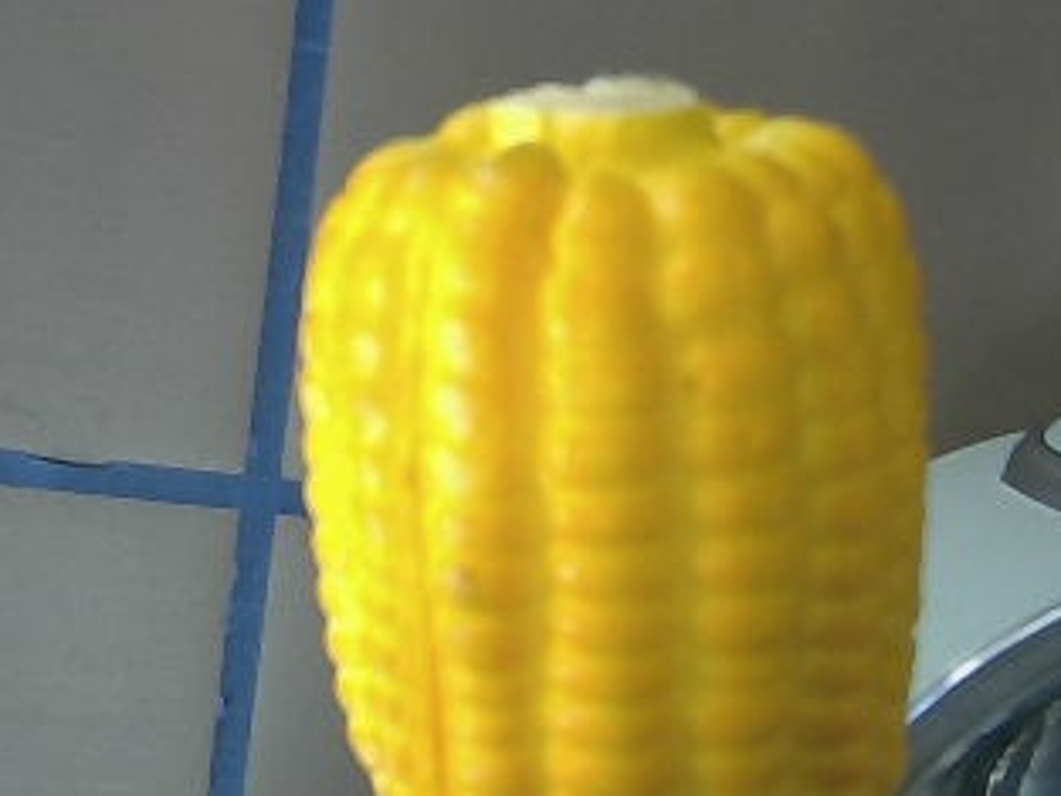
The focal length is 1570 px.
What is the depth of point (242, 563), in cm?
42.8
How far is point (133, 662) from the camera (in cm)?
42.9
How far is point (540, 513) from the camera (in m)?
0.112
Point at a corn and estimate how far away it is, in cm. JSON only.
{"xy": [611, 343], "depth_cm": 10.9}
